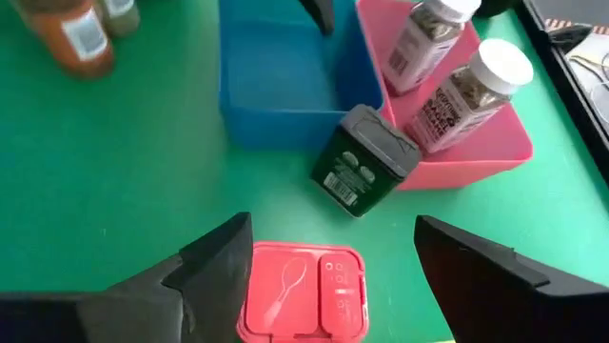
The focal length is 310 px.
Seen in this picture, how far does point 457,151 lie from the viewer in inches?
11.93

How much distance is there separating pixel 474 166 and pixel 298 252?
0.526 feet

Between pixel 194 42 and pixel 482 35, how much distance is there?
1.265 ft

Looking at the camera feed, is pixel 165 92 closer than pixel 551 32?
Yes

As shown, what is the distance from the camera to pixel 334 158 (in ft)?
0.745

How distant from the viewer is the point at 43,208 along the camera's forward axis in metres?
0.213

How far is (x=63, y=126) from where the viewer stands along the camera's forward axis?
0.242 meters

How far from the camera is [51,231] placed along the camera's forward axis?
0.207 meters

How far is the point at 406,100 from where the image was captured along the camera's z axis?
33.5 cm

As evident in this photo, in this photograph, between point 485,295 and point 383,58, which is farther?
point 383,58

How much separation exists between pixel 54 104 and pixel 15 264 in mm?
127

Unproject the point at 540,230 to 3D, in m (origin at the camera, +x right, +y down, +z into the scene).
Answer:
(0.230, 0.057, 0.305)

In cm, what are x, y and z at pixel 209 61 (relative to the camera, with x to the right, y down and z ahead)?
(-9.8, -11.0, 30.4)

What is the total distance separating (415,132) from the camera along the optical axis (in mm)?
305

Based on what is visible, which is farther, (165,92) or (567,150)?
(567,150)

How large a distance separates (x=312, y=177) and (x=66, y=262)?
184 mm

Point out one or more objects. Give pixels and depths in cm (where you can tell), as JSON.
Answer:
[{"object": "pink box", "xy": [302, 292], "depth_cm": 14.6}, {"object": "pink tray", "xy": [476, 156]}, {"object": "dark grey box", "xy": [364, 159], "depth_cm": 20.3}]

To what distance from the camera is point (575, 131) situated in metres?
0.386
